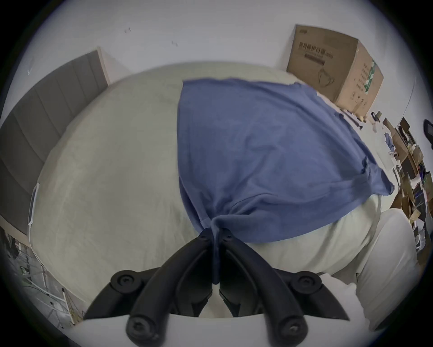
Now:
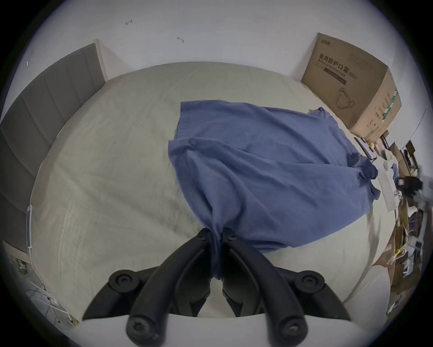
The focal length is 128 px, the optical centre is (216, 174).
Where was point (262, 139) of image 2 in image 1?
[246, 96]
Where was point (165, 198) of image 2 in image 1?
[174, 129]
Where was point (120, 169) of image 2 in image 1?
[136, 121]
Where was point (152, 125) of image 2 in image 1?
[160, 97]
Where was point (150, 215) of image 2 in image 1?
[160, 139]
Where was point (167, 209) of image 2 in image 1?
[175, 134]
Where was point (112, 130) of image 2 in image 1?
[126, 105]
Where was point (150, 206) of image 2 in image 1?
[161, 134]
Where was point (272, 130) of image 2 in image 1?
[255, 92]
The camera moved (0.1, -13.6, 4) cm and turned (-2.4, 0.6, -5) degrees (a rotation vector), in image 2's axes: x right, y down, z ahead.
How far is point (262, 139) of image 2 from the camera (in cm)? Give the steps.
Same point in image 1: (246, 96)
Lens distortion: too large to triangulate
Depth by eye ≈ 23.9 cm
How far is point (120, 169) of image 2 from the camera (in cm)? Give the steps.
Same point in image 1: (136, 121)
Lens distortion: too large to triangulate
Depth by eye ≈ 19.3 cm
